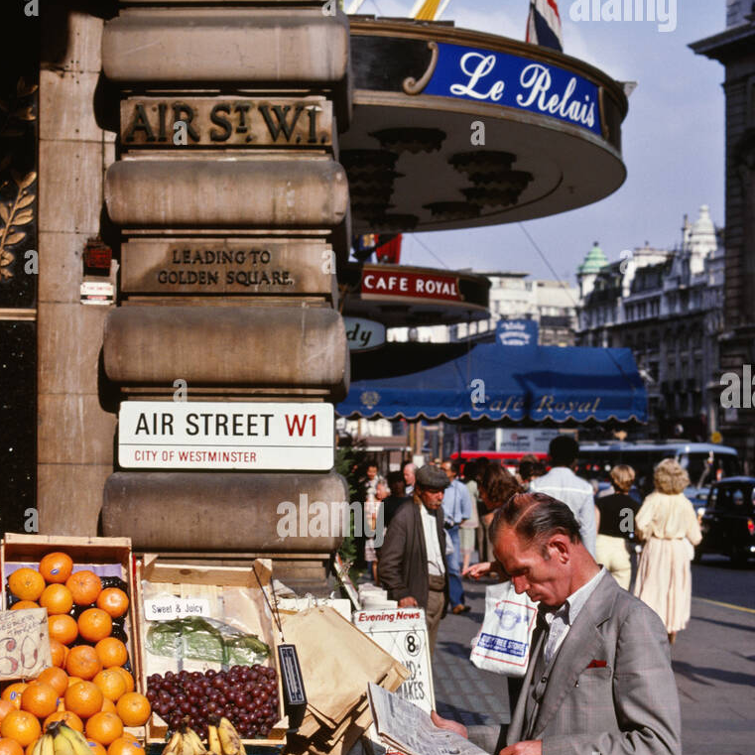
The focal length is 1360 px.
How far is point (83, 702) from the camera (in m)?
5.469
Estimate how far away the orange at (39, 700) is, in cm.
537.1
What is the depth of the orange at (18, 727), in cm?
517.6
